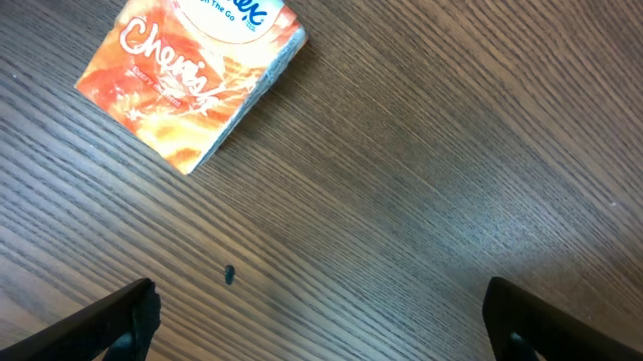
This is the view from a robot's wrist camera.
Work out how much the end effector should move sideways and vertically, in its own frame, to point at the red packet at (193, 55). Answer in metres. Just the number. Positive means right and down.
(-0.045, -0.062)
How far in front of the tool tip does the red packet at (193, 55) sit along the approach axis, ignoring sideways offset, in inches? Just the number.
2.1
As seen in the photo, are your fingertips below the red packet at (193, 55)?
yes
